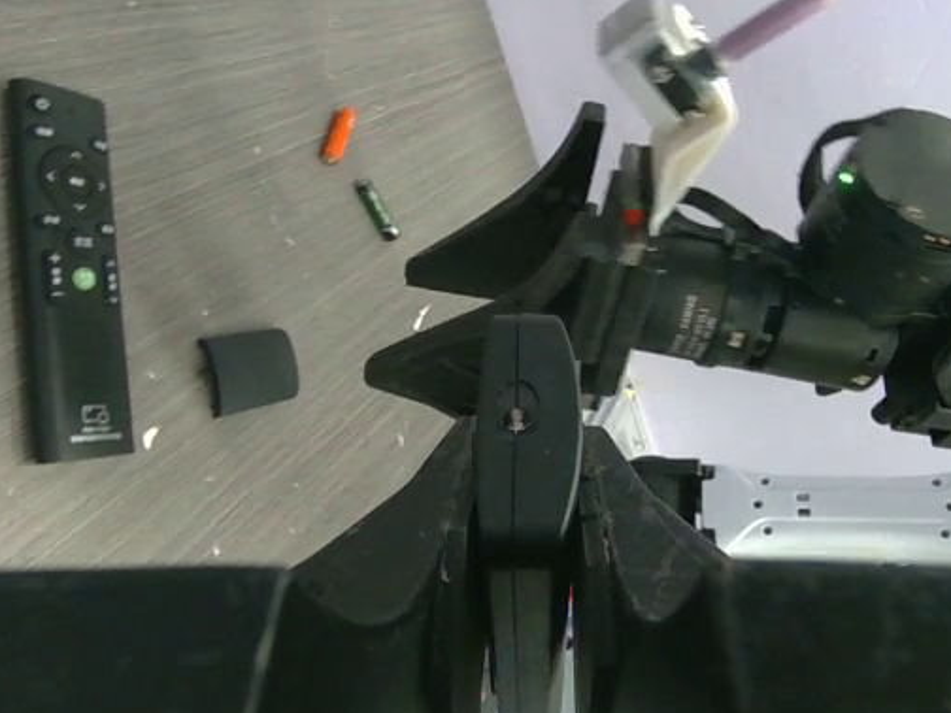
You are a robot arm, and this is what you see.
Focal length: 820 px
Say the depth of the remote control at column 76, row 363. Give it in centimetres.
Roughly 31.5 centimetres
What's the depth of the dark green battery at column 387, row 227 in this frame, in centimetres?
Roughly 53.6 centimetres
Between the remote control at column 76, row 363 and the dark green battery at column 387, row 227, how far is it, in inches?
Roughly 9.8 inches
